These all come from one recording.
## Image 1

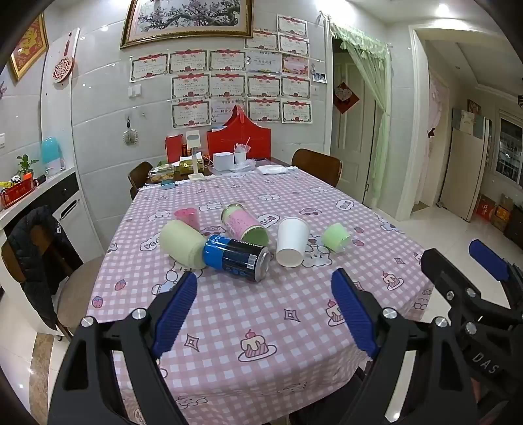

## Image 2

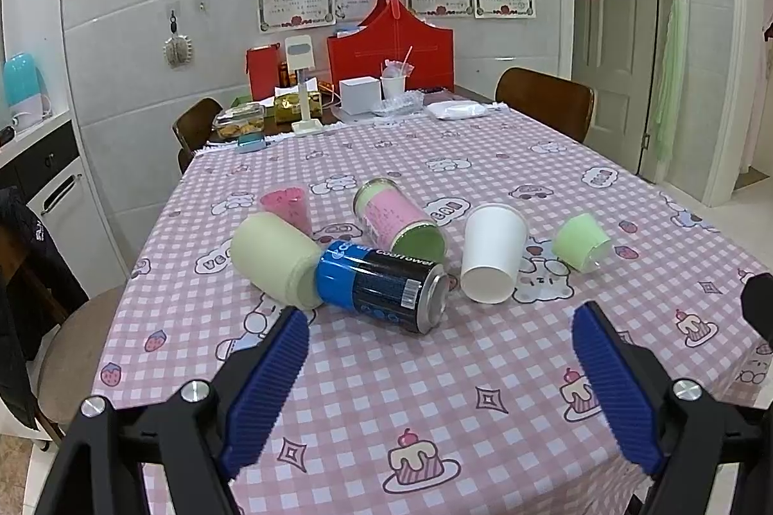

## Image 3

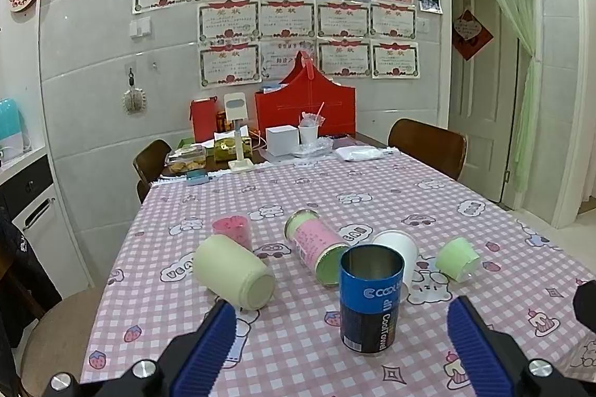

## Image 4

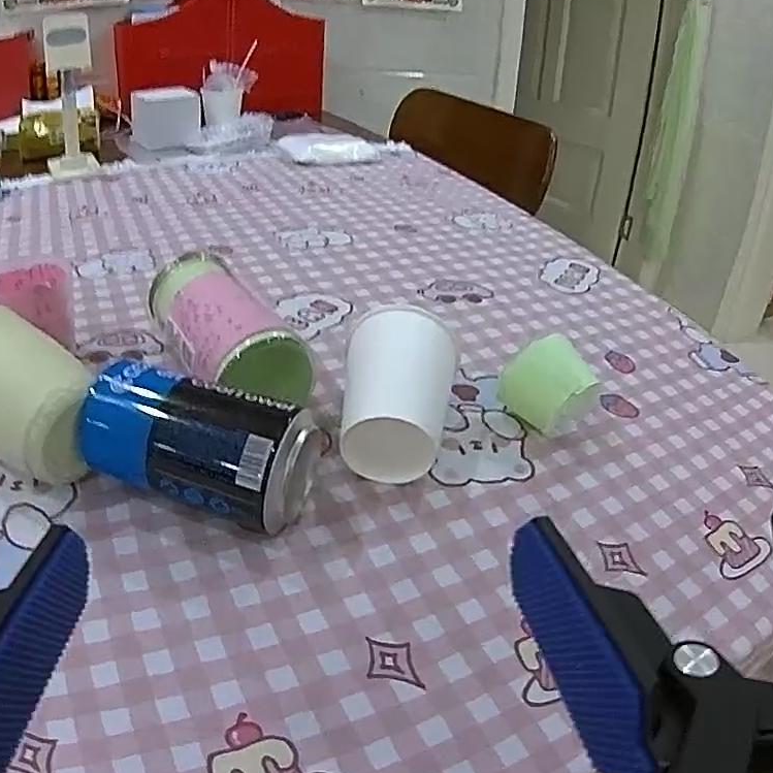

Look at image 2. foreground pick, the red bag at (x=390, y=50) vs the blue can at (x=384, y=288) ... blue can
